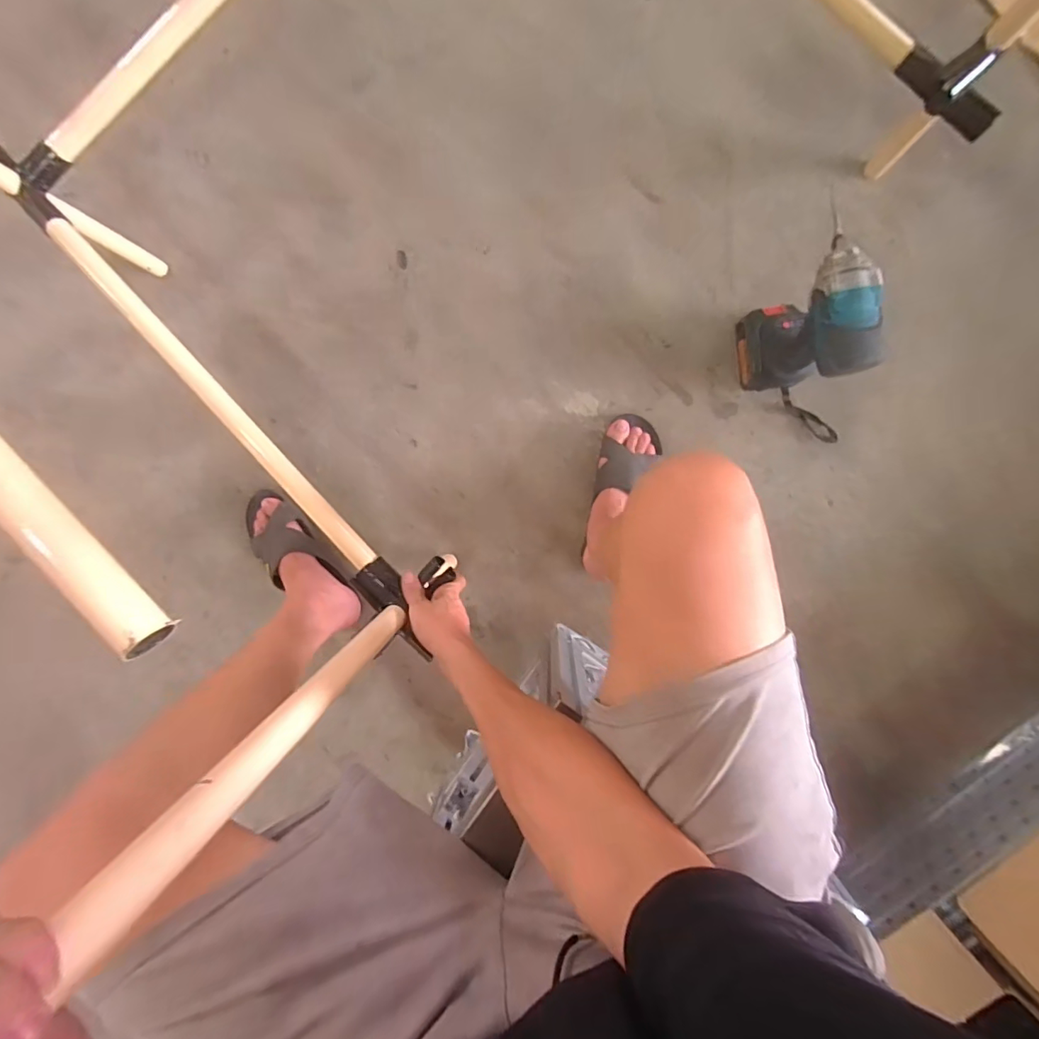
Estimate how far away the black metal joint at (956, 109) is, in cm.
58.2
